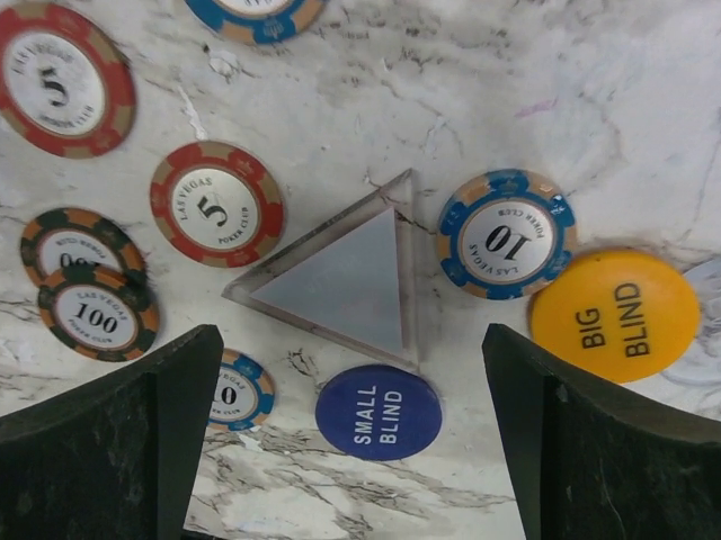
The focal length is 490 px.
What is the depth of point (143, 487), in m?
0.10
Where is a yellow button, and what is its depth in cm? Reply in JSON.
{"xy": [615, 314], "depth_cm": 15.1}
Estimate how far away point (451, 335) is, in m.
0.17
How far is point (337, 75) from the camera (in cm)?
12.7
